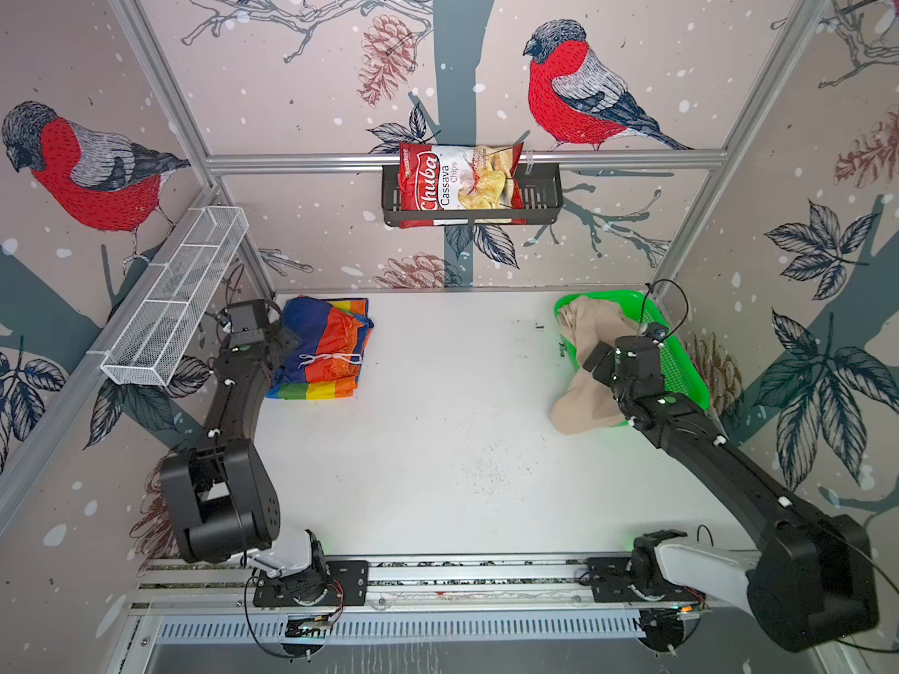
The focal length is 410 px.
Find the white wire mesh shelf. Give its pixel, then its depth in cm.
(157, 336), 73.4 cm
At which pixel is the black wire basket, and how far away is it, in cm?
(543, 194), 97.2 cm
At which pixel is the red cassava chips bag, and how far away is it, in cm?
(431, 177), 91.0 cm
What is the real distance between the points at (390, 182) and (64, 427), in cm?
72.5
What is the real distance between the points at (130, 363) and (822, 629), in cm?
97.5
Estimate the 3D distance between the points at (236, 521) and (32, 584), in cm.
41.6
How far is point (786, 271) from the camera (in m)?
0.800
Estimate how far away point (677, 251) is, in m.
1.156
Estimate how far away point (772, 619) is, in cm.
42.6
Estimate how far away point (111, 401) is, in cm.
70.4
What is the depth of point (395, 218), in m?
0.954
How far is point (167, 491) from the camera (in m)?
0.430
